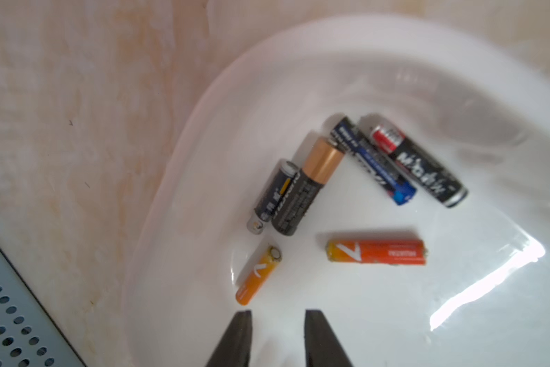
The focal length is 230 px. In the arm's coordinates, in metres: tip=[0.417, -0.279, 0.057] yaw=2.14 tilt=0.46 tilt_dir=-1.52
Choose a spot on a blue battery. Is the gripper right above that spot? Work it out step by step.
Blue battery: at (354, 142)
Where the gripper would land: (302, 270)
Offset right in the image ≈ 0.024 m
Offset up in the image ≈ 0.067 m
Image right, in the arm's axes = (cos(yaw), sin(yaw)) = (cos(2.14), sin(2.14)) = (-0.539, 0.842)
Image up, in the arm's axes = (-sin(yaw), cos(yaw)) = (-0.842, -0.539)
Move = offset right · image right + offset up · image up = 0.024 · (-0.539, 0.842) + 0.067 · (-0.842, -0.539) = (-0.069, -0.016) m
Goal = tip + move = (0.417, -0.279) + (-0.069, -0.016) = (0.348, -0.295) m
Distance to move = √((-0.069)² + (-0.016)²) = 0.071 m
Lined up (within 0.02 m)? 0.071 ≥ 0.02, so no
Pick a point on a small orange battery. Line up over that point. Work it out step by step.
Small orange battery: at (405, 252)
Where the gripper would land: (302, 270)
Offset right in the image ≈ 0.048 m
Offset up in the image ≈ 0.023 m
Image right, in the arm's axes = (cos(yaw), sin(yaw)) = (cos(2.14), sin(2.14)) = (-0.539, 0.842)
Image up, in the arm's axes = (-sin(yaw), cos(yaw)) = (-0.842, -0.539)
Move = offset right · image right + offset up · image up = 0.048 · (-0.539, 0.842) + 0.023 · (-0.842, -0.539) = (-0.045, 0.028) m
Goal = tip + move = (0.417, -0.279) + (-0.045, 0.028) = (0.372, -0.251) m
Distance to move = √((-0.045)² + 0.028²) = 0.053 m
Lined up before the move (within 0.02 m)? 0.053 ≥ 0.02, so no
